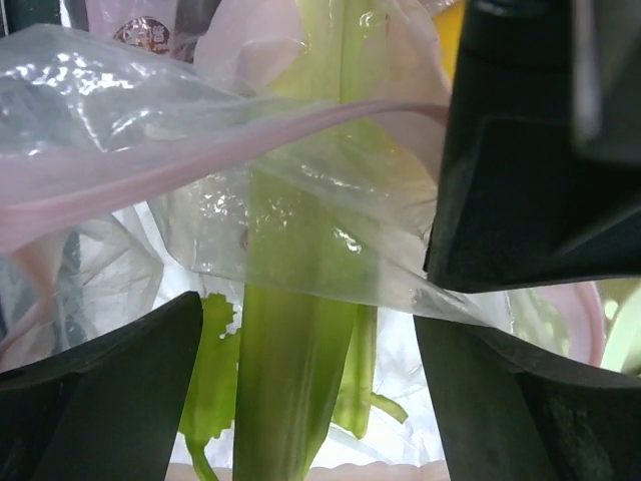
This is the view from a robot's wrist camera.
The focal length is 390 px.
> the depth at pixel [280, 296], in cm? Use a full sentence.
From the look of it, pixel [280, 296] is 11.7 cm from the camera.
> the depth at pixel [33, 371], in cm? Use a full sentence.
From the look of it, pixel [33, 371] is 7.4 cm from the camera.
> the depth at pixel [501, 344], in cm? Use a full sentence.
From the look of it, pixel [501, 344] is 8.7 cm from the camera.
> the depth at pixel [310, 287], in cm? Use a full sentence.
From the look of it, pixel [310, 287] is 11.7 cm from the camera.
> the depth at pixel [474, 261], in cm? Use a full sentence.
From the look of it, pixel [474, 261] is 8.1 cm from the camera.
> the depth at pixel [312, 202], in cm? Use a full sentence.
From the look of it, pixel [312, 202] is 11.7 cm from the camera.
